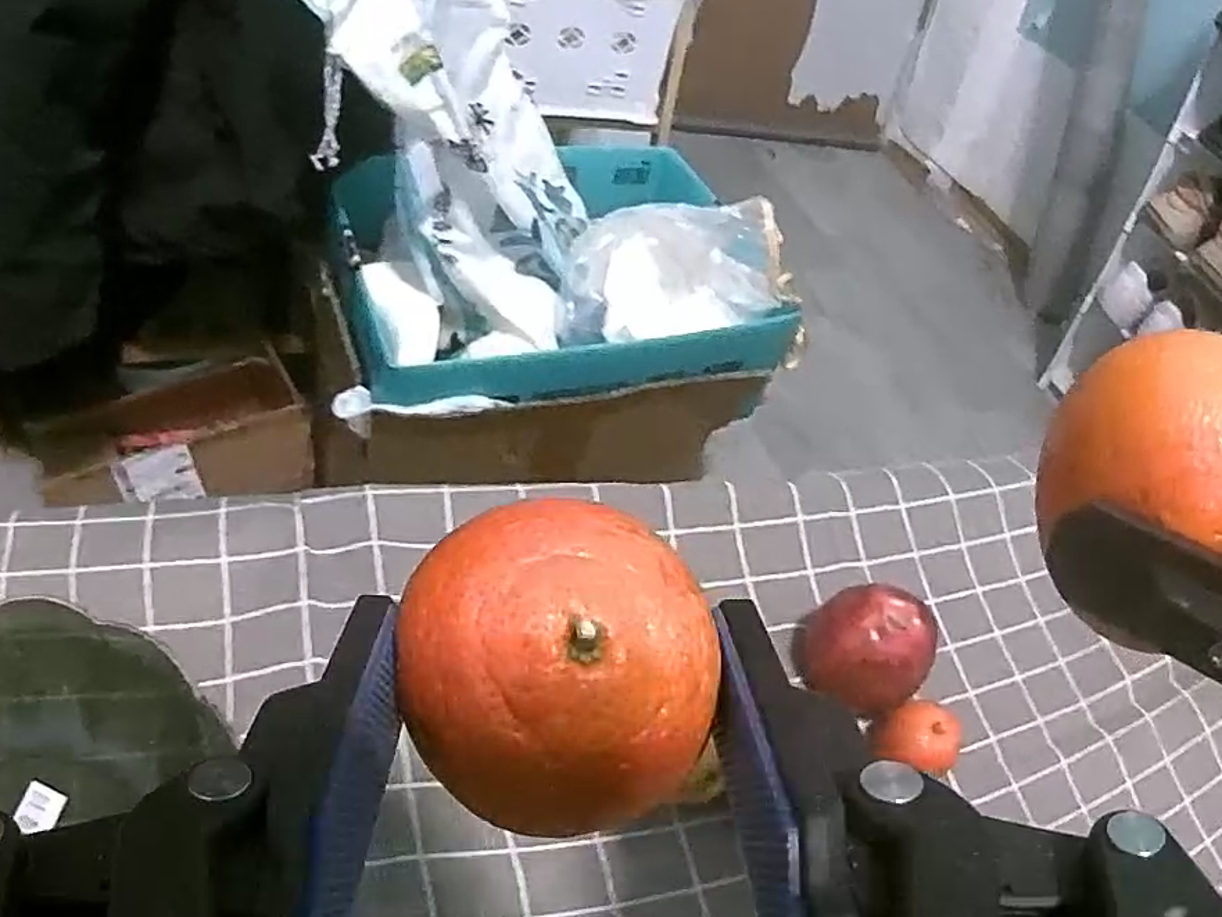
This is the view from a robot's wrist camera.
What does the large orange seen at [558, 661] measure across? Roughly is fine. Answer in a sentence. A grasp on the large orange seen at [558, 661] requires a jaw opening of about 40 millimeters.
